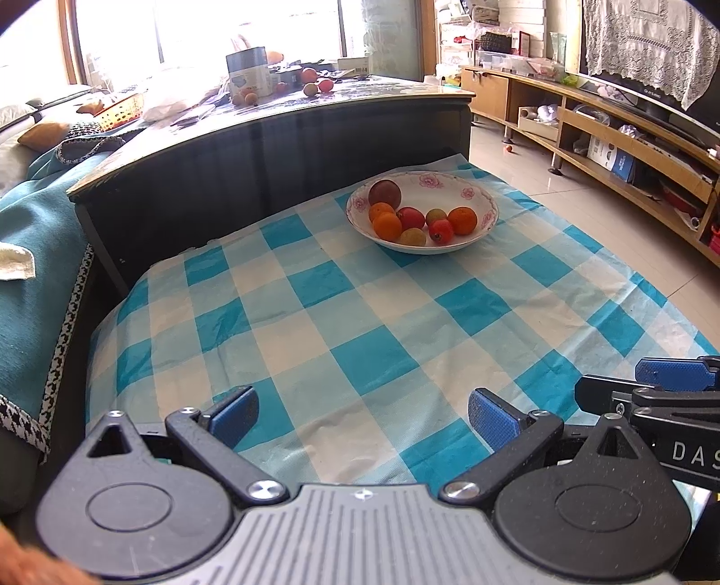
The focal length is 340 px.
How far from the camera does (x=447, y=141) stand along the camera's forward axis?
487 millimetres

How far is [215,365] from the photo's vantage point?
283mm

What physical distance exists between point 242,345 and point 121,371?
147 mm

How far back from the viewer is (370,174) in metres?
0.480

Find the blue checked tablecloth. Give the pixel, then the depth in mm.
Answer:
(360, 315), 314 mm

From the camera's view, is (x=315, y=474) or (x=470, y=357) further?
(x=470, y=357)

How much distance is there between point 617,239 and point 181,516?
3.884ft

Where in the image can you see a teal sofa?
(38, 330)

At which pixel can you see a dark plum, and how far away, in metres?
(384, 193), 0.392 metres

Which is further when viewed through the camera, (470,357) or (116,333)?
(116,333)

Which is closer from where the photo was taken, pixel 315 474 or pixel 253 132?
pixel 315 474

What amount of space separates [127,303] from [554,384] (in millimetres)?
477

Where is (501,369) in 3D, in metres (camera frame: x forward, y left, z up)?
(0.257, -0.115, -0.047)

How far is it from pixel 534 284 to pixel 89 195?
586 mm

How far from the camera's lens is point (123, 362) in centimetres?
28.9

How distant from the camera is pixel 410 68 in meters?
2.313

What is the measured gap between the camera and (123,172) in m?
0.343

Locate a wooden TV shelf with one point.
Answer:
(629, 148)

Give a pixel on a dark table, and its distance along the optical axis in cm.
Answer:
(269, 148), 40.1 cm

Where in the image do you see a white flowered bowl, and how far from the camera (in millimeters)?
(477, 191), 394 millimeters

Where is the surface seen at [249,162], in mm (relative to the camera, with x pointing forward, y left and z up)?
(404, 151, 203)

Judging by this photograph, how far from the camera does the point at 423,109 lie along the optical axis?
0.432 meters

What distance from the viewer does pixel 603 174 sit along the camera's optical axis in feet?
2.981
